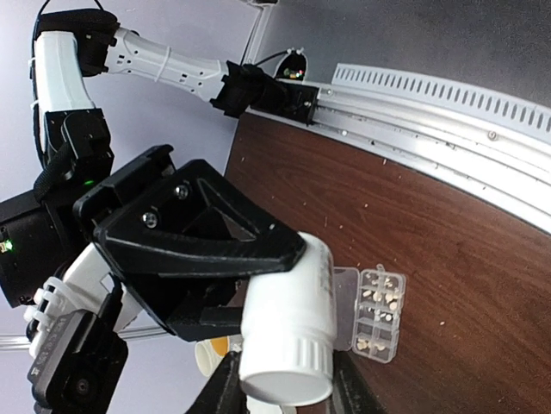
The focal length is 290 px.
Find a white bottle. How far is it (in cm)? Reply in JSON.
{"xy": [289, 319], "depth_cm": 8.4}
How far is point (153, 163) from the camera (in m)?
0.13
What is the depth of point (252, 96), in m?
0.47
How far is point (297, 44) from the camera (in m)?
0.52
